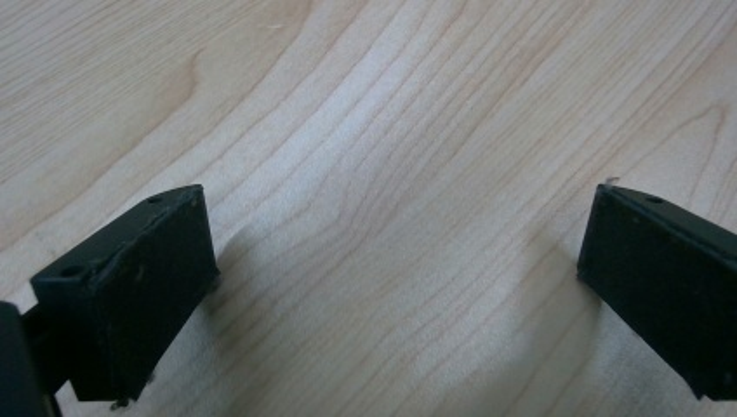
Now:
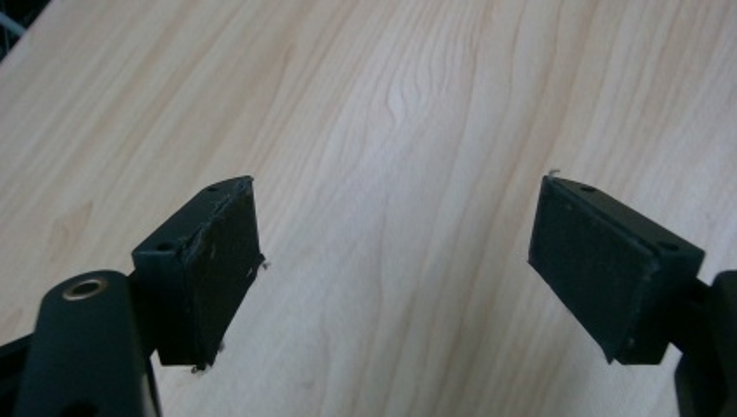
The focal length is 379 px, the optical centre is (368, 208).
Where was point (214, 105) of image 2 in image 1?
out of view
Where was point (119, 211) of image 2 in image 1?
out of view
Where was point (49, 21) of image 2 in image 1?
out of view
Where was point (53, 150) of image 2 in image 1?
out of view
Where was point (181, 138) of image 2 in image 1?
out of view
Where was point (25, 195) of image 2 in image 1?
out of view
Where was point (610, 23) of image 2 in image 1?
out of view
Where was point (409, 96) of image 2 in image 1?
out of view
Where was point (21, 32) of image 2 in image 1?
out of view
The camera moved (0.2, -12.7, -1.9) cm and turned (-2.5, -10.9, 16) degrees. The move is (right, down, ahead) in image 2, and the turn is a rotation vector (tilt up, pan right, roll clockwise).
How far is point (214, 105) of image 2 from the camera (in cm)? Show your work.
Match in image 1: out of view, so can't triangulate
Estimated depth: about 21.8 cm
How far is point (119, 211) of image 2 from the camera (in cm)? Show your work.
Match in image 1: out of view, so can't triangulate
Estimated depth: about 21.4 cm
